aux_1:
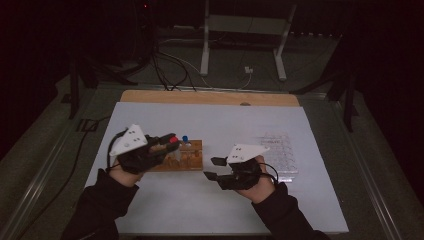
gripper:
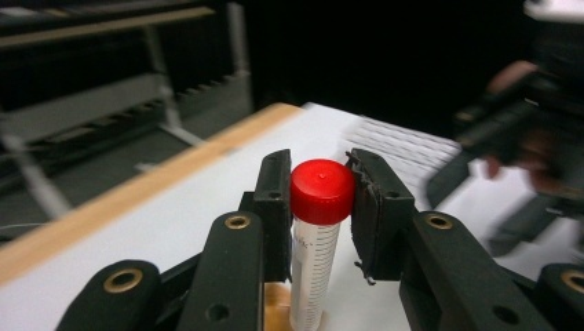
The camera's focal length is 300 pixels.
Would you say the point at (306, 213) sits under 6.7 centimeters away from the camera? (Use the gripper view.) Nope
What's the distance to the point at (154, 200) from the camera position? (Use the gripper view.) From where the picture was taken, the point at (154, 200) is about 44 centimeters away.
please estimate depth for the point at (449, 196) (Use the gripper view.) The point at (449, 196) appears at a camera distance of 19 centimeters.
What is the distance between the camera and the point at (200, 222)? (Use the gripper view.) Judging by eye, the point at (200, 222) is 40 centimeters from the camera.
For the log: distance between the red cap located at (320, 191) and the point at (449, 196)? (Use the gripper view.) The straight-line distance between the red cap located at (320, 191) and the point at (449, 196) is 14 centimeters.
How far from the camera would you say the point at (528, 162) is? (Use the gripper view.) The estimated depth of the point at (528, 162) from the camera is 22 centimeters.
